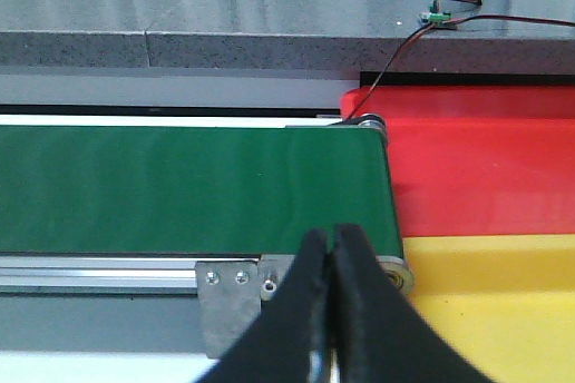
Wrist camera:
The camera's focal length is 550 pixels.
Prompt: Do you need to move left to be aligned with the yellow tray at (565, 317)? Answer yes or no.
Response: no

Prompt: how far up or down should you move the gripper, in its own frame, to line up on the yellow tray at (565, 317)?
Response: 6.4 inches down

